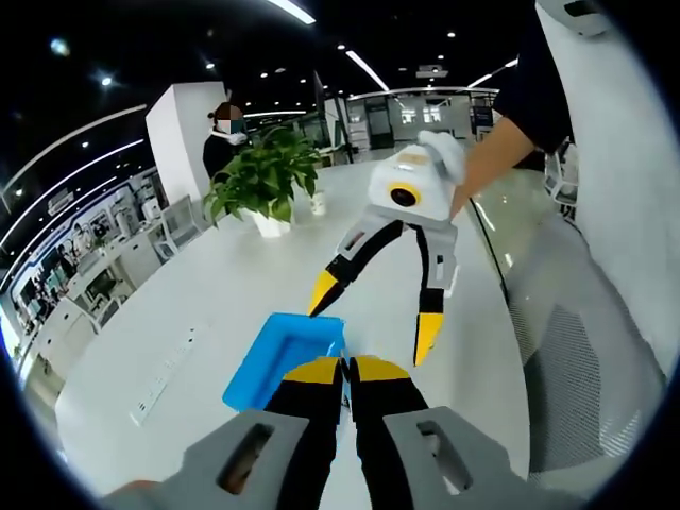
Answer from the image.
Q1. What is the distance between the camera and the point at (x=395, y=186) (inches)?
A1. Somewhere near 6.7 inches.

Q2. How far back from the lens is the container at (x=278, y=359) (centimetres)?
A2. About 31.4 centimetres from the camera.

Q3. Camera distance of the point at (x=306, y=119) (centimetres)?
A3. That's 502.8 centimetres.

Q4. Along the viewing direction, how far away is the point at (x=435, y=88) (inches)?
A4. 165.0 inches from the camera.

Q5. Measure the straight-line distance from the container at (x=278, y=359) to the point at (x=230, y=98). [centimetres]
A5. 415.5 centimetres or so.

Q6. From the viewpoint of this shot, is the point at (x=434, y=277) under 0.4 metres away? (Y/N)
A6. Y

